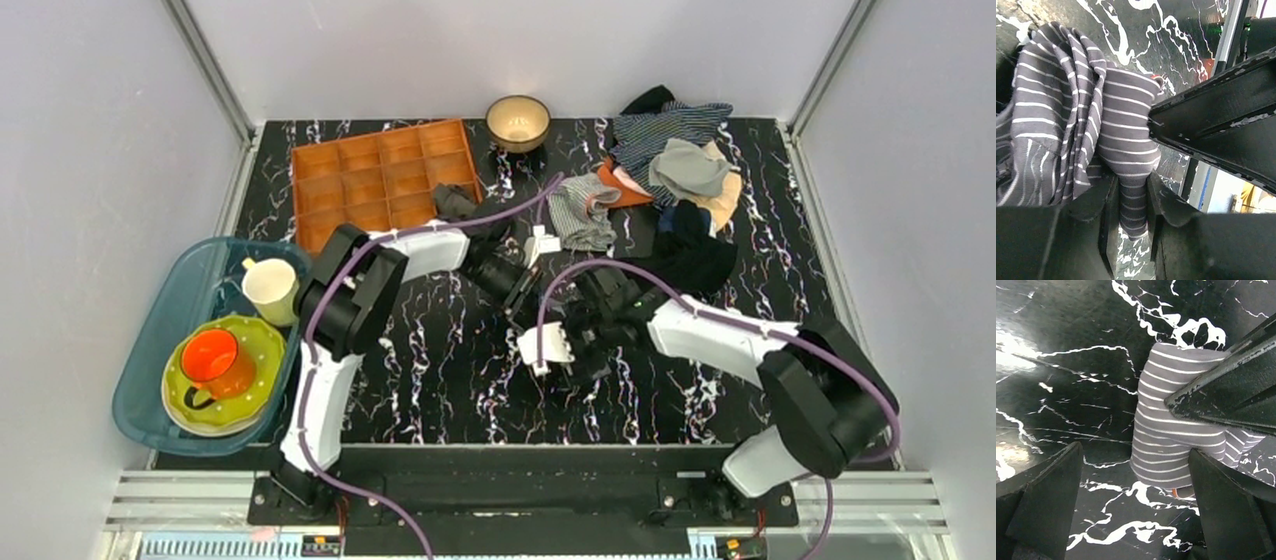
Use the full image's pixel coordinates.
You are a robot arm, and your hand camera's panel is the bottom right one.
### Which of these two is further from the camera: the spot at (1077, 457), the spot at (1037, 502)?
The spot at (1077, 457).

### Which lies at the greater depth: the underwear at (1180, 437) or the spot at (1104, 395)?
The spot at (1104, 395).

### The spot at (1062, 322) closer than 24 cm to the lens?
Yes.

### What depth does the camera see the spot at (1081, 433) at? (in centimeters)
15.6 cm.

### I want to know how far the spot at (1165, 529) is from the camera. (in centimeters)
21.0 cm.

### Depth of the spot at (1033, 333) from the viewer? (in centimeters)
12.9 cm.

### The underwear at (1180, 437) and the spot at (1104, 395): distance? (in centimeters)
5.8 cm.

